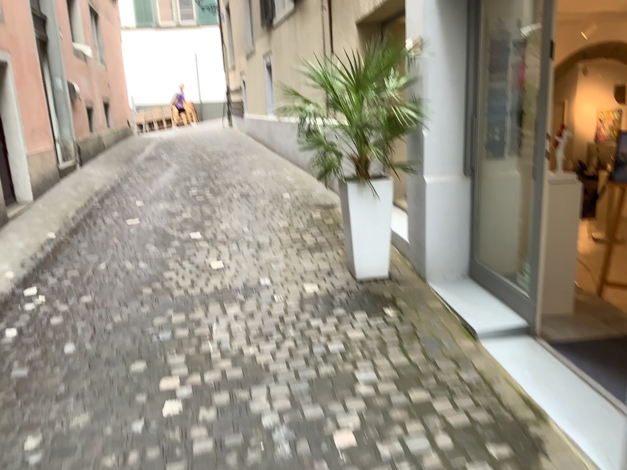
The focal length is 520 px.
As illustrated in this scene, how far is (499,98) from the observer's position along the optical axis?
3410mm

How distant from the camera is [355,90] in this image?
320 cm

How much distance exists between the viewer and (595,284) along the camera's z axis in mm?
3432

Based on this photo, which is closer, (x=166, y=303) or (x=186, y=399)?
(x=186, y=399)

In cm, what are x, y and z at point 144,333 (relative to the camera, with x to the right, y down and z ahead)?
(-96, 57, 303)

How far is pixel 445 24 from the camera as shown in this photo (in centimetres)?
327

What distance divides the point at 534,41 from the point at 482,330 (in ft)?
5.81

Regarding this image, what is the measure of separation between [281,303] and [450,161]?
1.45 meters

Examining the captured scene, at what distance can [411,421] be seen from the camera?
214cm

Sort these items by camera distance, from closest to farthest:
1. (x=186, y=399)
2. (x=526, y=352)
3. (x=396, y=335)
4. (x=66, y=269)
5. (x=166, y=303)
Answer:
(x=186, y=399)
(x=526, y=352)
(x=396, y=335)
(x=166, y=303)
(x=66, y=269)

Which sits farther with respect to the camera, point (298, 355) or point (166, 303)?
point (166, 303)

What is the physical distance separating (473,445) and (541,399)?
1.43 feet

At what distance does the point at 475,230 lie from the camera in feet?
11.8

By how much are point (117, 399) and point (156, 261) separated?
1880 millimetres

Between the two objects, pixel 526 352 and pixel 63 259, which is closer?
pixel 526 352

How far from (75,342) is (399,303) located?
193 centimetres

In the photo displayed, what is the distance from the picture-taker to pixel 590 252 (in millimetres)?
4168

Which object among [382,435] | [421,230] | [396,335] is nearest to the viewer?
[382,435]

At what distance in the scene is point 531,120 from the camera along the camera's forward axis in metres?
3.34

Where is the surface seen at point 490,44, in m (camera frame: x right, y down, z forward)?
(1.17, -1.24, 3.36)

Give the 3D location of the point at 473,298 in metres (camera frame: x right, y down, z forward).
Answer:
(1.03, 0.40, 3.25)

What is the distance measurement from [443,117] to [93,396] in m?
2.61

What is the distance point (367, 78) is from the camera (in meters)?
3.19
